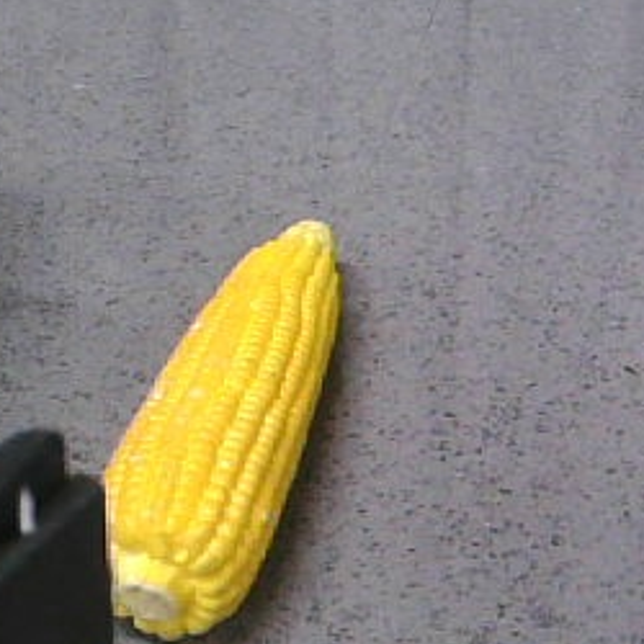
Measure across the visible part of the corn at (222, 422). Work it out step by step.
Actual size: about 4.8 cm
Endpoints: (149, 396), (299, 451)
Size in pixels = sqrt((299 - 149)^2 + (451 - 396)^2) = 160 px
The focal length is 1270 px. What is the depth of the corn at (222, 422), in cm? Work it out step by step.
Depth = focal length * actual size / size in pixels = 1270 * 4.8 / 160 = 38.1 cm
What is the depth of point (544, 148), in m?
0.60
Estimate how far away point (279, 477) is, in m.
0.38
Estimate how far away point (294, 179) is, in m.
0.57
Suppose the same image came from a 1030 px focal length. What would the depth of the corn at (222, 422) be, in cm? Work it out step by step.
Depth = focal length * actual size / size in pixels = 1030 * 4.8 / 160 = 30.9 cm
